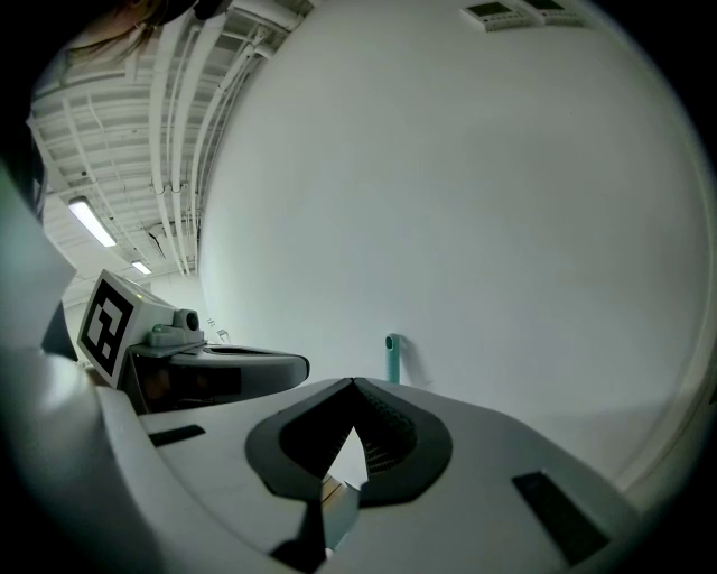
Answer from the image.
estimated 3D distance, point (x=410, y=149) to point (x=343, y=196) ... 5.7 inches
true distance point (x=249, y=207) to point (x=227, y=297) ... 33.7 inches
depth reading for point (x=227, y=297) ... 43.6 inches
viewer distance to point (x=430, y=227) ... 8.7 inches
